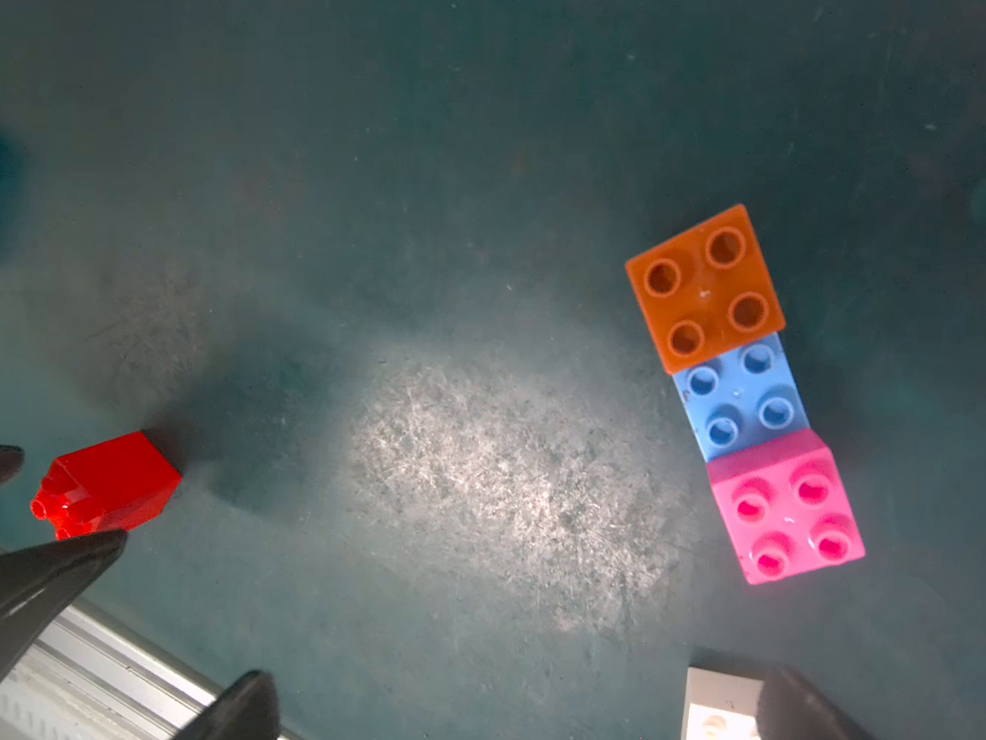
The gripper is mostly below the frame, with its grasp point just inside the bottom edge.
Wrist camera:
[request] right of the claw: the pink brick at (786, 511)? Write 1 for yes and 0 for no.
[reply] 1
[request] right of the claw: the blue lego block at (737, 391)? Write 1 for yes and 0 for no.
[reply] 1
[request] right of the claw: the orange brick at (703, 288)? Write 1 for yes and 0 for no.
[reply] 1
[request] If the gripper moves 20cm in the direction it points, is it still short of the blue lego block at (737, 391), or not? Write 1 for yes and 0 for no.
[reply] 0
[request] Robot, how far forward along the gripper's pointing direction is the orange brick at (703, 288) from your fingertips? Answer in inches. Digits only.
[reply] 2.8
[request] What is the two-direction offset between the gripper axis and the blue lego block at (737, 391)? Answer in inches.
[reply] 2.8 right and 1.1 up
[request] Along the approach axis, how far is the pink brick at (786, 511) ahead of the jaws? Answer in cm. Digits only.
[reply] 5.3
